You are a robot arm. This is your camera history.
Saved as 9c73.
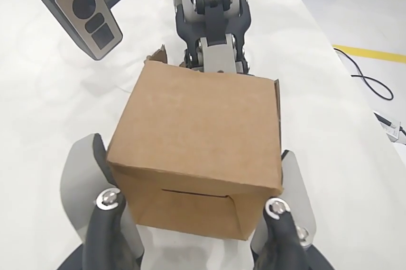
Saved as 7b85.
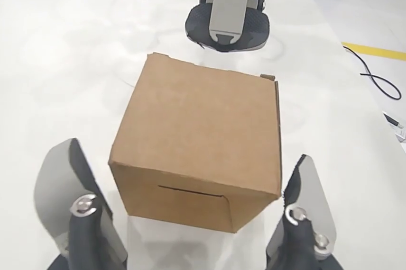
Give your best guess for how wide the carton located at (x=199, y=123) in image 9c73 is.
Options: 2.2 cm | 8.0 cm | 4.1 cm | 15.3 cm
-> 8.0 cm
